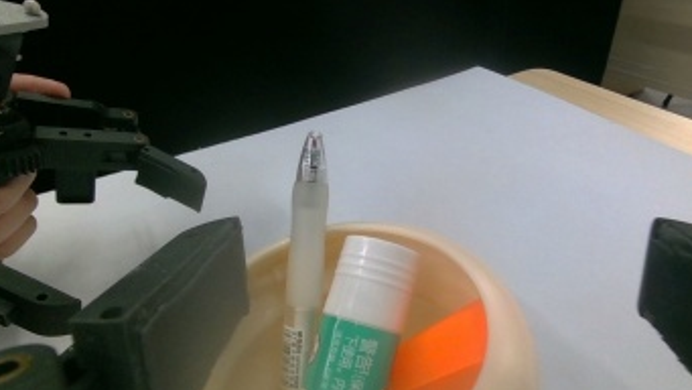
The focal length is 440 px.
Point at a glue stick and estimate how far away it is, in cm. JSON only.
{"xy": [366, 305], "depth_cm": 12.8}
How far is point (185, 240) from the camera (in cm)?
8.1
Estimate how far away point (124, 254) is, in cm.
30.3
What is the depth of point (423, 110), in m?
0.451
